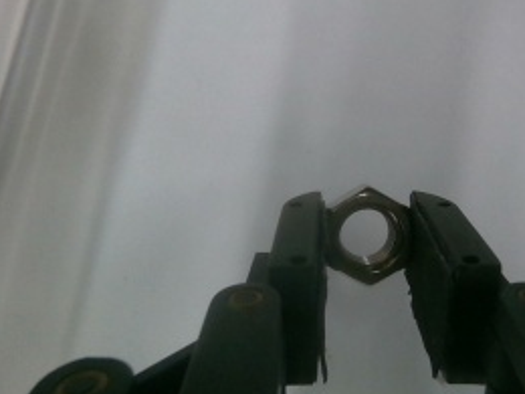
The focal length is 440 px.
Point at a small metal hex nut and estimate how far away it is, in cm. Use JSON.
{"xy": [370, 267], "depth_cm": 9.9}
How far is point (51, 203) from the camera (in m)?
0.12
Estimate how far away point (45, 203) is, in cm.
12.4
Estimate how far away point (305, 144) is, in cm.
14.0
